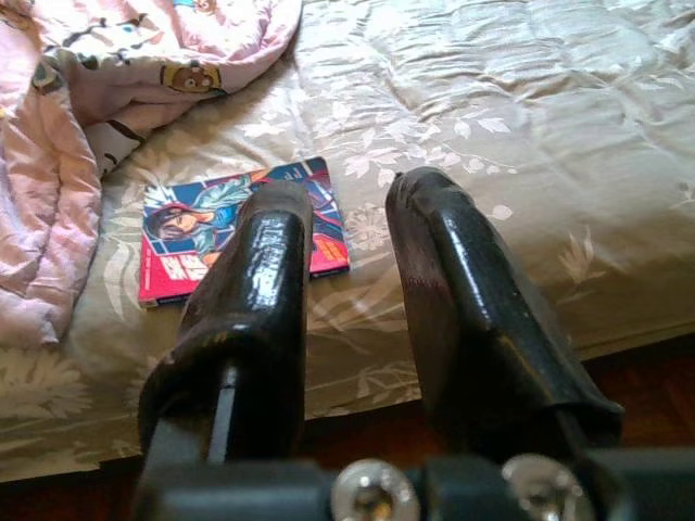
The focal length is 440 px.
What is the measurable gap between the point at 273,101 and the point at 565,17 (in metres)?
0.510

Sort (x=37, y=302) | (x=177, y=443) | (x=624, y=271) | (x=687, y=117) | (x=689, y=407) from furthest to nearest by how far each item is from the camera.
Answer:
(x=689, y=407)
(x=687, y=117)
(x=624, y=271)
(x=37, y=302)
(x=177, y=443)

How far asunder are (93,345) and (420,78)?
1.732 ft

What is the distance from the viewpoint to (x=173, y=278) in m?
0.425

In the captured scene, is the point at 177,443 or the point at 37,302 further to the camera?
the point at 37,302

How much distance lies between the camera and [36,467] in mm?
519

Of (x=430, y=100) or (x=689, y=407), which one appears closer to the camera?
(x=430, y=100)

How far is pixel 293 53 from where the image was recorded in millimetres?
669

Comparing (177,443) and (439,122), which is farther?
(439,122)

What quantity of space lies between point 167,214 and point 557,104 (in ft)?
1.679

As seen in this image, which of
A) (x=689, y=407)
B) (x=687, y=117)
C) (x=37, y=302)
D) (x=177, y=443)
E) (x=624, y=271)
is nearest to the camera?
(x=177, y=443)

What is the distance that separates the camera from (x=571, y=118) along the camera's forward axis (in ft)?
1.848

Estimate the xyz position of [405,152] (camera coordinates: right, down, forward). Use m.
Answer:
(0.073, -0.125, 0.534)

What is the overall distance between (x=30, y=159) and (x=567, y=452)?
22.07 inches

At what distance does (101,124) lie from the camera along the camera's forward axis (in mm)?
511

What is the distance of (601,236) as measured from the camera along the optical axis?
18.33 inches

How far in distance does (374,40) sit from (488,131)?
0.265 m

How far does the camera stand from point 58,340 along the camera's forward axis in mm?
405

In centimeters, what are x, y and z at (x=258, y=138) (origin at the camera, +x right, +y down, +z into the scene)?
(-11.0, -14.7, 55.4)

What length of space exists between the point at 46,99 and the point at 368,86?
388 mm

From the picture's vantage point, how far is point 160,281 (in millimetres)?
422

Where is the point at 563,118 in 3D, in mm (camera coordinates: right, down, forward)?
(281, -176, 564)

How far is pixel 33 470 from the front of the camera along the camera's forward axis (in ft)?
1.712
